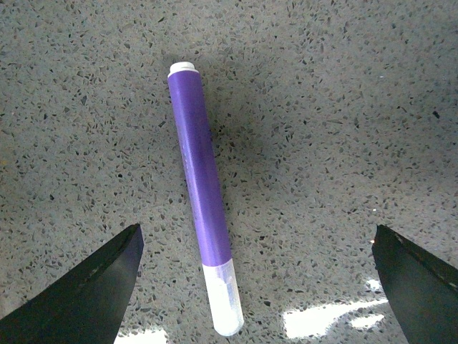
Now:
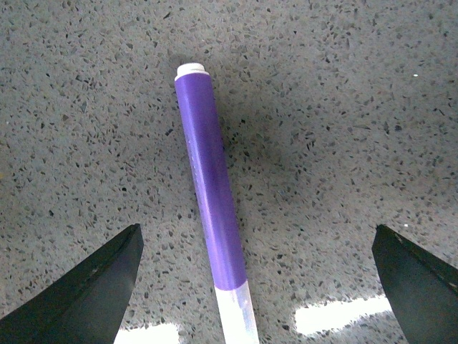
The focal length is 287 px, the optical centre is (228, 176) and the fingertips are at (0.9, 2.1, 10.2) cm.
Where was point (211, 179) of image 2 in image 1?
[200, 167]
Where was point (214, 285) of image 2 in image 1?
[202, 263]
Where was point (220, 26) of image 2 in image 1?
[209, 30]
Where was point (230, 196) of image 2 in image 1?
[217, 183]
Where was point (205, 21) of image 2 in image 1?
[196, 25]
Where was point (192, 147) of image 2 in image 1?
[183, 137]
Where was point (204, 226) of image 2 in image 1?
[193, 209]
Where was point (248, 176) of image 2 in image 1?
[233, 164]
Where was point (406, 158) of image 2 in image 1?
[374, 149]
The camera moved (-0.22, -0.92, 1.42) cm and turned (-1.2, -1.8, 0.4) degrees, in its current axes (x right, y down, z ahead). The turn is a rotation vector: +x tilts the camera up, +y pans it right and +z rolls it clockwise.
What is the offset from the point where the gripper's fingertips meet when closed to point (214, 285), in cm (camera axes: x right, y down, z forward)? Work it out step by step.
Match in image 1: (202, 263)
Lens distortion: small
Without the rotation = (202, 263) rotated by (1.2, 1.8, -0.4) degrees = (212, 256)
Shift in y = 256 - 285 = -29 px
Pixels from centre = 256 - 176 = 80 px
Depth = (focal length * move down - pixels from centre * move ahead) / shift = (287 * (-0.92) - 80 * 1.42) / (-29) = (-264.04 - 113.6) / (-29) = -377.64 / (-29) = 13.0 cm
Right of the camera = (x - centre x) * depth / focal length = (214 - 228) * 13.0 / 287 = -0.6 cm
Down from the camera = (y - centre y) * depth / focal length = (285 - 176) * 13.0 / 287 = 4.9 cm
Offset = (right, down, depth) - fingertips = (-0.6, 4.9, 13.0) - (0.9, 2.1, 10.2) = (-1.5, 2.8, 2.8) cm
Between the fingers? no
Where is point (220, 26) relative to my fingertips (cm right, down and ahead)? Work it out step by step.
Match in image 1: (209, 30)
Lens distortion: small
Without the rotation = (209, 30) rotated by (1.2, 1.8, -0.4) degrees = (217, 23)
Shift in x = 217 - 220 = -3 px, too small to triangulate
Depth ≈ 13.1 cm
Right of the camera = (x - centre x) * depth / focal length = (220 - 228) * 13.1 / 287 = -0.4 cm
Down from the camera = (y - centre y) * depth / focal length = (26 - 176) * 13.1 / 287 = -6.8 cm
Offset = (right, down, depth) - fingertips = (-0.4, -6.8, 13.1) - (0.9, 2.1, 10.2) = (-1.3, -8.9, 2.9) cm
Between the fingers? no
